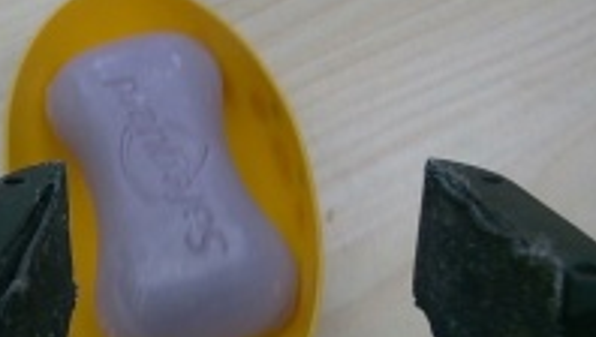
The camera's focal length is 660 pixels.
The real-world distance between point (230, 227) and the oval yellow dish located at (263, 115) is approximately 4 centimetres.
In this image, the depth of the oval yellow dish located at (263, 115) is roughly 19 centimetres.
From the viewpoint of this photo, point (121, 124) is 17 centimetres away.
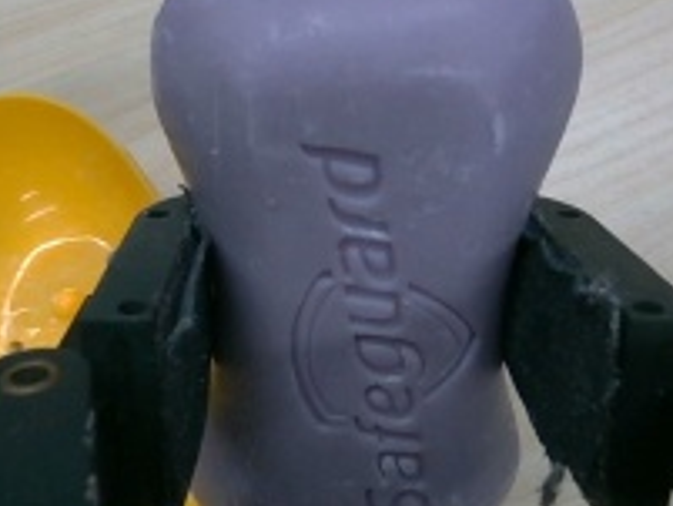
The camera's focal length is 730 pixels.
The real-world distance between point (148, 397) and point (349, 437) is approximately 3 centimetres.
In this image, the depth of point (353, 279) is roughly 8 centimetres.
From the viewpoint of this photo, point (148, 397) is 7 centimetres away.
